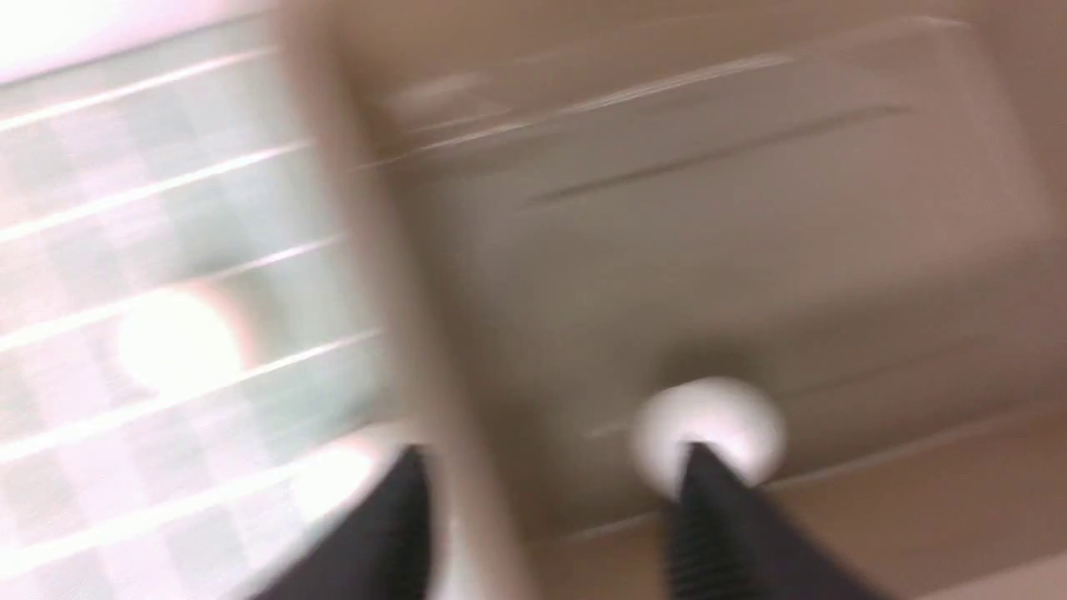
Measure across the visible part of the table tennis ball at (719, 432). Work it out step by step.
Actual span ≈ 5.8 cm
Edge pixels: (633, 446), (784, 423)
Span in pixels = sqrt((784 - 633)^2 + (446 - 423)^2) = 153 px
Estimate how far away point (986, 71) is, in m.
0.303
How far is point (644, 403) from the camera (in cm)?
28.4
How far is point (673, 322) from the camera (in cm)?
28.8
